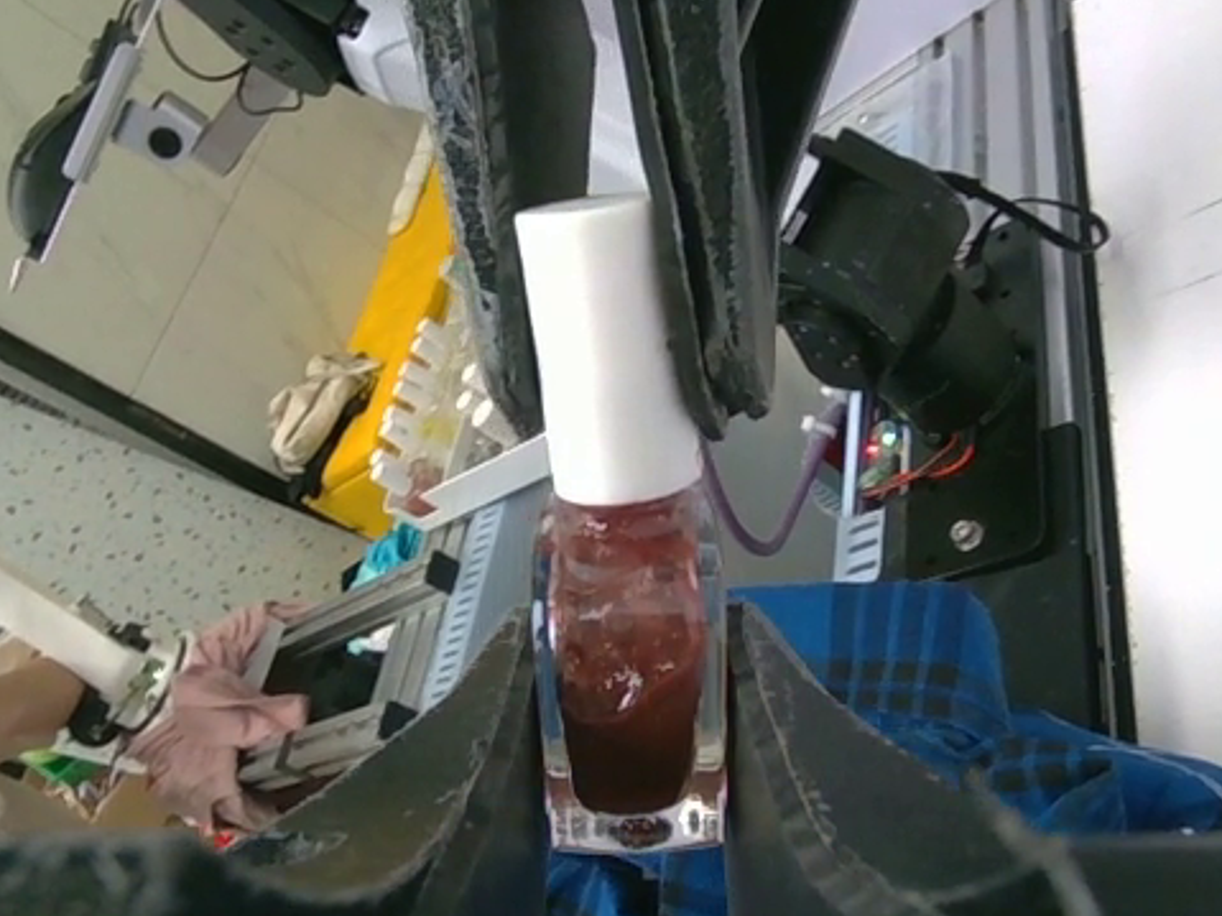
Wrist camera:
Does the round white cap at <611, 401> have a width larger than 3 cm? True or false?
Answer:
False.
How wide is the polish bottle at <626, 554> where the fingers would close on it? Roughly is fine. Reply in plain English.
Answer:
The real-world width of the polish bottle at <626, 554> is close to 2 cm.
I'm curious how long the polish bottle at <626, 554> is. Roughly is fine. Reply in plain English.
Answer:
The physical length of the polish bottle at <626, 554> comes to roughly 7 cm.
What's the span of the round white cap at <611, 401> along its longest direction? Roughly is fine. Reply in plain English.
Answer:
The actual length of the round white cap at <611, 401> is close to 3 cm.
